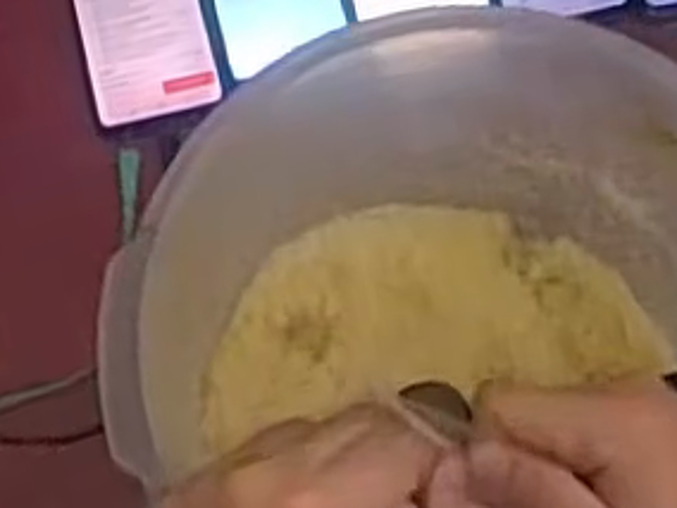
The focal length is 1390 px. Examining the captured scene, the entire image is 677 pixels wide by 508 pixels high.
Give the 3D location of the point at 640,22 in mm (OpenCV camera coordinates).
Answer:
(167, -129, 780)

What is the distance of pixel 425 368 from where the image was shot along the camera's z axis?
2.155 feet

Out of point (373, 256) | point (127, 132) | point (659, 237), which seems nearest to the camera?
point (659, 237)

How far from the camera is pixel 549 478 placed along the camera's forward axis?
401 millimetres

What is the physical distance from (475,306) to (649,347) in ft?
0.270

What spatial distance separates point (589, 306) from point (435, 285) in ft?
0.241

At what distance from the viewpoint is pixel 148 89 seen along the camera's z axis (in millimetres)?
758

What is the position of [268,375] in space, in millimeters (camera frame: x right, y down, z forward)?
(-33, 56, 646)

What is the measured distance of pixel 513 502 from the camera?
40.5 centimetres

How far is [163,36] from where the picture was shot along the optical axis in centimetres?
76.6

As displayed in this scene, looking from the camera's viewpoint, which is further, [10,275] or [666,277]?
[10,275]

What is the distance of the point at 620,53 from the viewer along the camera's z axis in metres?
0.530

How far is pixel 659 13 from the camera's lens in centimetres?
77.8

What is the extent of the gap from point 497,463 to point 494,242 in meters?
0.291

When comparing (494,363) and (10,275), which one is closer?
(494,363)

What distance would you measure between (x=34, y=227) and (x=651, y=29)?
35.6 cm

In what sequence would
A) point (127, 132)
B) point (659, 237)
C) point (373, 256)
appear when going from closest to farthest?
1. point (659, 237)
2. point (373, 256)
3. point (127, 132)

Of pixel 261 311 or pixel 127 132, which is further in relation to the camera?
pixel 127 132

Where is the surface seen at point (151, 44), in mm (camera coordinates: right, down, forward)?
(-104, -117, 764)

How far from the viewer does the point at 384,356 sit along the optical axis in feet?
2.168

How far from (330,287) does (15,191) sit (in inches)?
7.50

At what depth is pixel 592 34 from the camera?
53.2cm

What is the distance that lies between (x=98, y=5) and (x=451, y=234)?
243 mm
